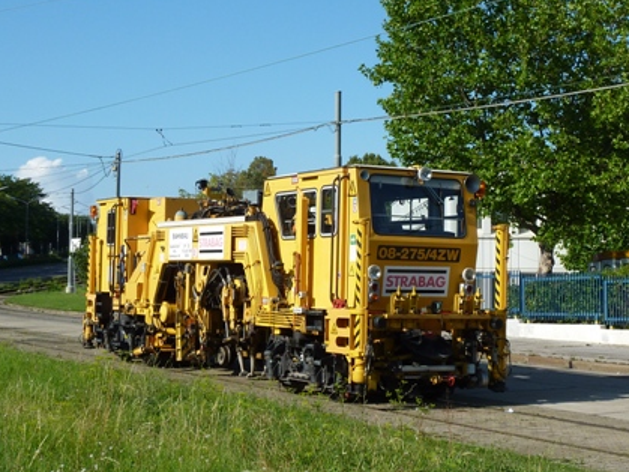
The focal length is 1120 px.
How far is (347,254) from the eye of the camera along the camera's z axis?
15.4 meters

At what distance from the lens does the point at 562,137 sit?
3747cm

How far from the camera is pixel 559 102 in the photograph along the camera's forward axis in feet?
126

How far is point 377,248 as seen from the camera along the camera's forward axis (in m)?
15.3

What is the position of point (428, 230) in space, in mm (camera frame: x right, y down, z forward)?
(1622, -75, 15961)

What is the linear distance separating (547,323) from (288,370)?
17.2 meters

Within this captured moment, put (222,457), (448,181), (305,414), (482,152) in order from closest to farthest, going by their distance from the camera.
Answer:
1. (222,457)
2. (305,414)
3. (448,181)
4. (482,152)

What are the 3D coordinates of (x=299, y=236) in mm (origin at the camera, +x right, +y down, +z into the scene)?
(-220, 11, 16456)

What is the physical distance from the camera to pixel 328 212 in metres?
15.9

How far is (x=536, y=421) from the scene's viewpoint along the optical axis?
14251 mm

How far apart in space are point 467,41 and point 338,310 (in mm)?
25835

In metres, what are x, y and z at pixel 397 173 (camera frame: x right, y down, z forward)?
(1.16, -0.88, 15.78)

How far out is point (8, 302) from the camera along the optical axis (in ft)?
173

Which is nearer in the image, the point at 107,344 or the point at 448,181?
the point at 448,181

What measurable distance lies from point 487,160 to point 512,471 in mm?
29902

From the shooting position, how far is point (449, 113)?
128ft

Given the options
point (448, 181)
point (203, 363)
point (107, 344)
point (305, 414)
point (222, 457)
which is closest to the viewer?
point (222, 457)

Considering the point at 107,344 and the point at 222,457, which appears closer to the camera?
the point at 222,457

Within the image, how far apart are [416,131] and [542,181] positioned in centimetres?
499

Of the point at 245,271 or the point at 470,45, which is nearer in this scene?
the point at 245,271

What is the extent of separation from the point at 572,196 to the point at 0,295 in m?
35.4

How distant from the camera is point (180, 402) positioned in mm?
11619

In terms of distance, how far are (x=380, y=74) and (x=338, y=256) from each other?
25808 mm
